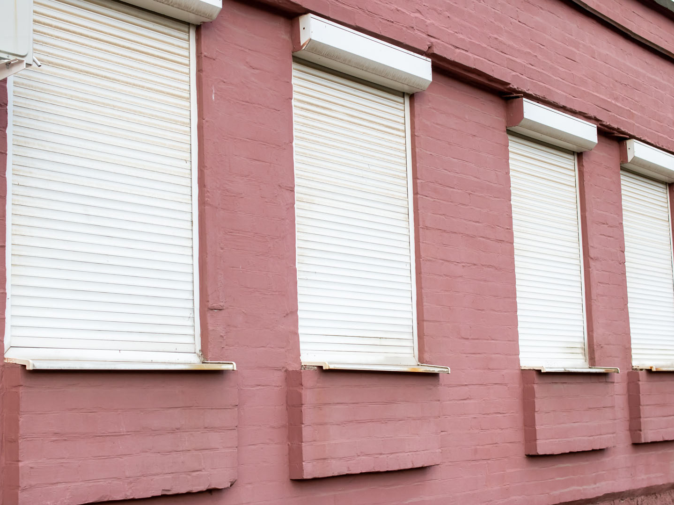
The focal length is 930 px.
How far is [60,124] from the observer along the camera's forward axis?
490 centimetres

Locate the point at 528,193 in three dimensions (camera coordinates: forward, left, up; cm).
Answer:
(825, -170, 52)

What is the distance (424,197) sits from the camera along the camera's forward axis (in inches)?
273

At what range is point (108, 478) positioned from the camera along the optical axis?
4672 millimetres

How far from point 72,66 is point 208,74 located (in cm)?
87

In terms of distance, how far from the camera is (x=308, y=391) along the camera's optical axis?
5694mm

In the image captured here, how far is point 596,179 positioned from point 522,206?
118cm

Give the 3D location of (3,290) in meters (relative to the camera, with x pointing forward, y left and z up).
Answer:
(4.46, 1.61, -0.18)

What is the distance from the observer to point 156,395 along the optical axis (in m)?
4.96

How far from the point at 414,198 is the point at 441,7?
61.7 inches

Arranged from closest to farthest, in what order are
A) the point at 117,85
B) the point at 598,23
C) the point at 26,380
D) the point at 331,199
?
1. the point at 26,380
2. the point at 117,85
3. the point at 331,199
4. the point at 598,23

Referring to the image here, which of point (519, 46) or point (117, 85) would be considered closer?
point (117, 85)

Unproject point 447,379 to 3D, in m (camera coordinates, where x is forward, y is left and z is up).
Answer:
(6.88, -0.81, -0.94)

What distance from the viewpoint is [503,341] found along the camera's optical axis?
7.49 m

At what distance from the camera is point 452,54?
7236 millimetres

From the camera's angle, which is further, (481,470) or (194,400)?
(481,470)

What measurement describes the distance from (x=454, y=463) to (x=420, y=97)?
2.75 m

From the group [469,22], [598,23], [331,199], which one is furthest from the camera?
[598,23]

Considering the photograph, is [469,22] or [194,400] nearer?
[194,400]

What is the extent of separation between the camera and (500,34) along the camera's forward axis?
25.7 ft

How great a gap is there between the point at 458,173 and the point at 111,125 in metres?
3.08

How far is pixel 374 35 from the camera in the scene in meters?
6.60

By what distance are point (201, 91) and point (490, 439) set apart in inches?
140
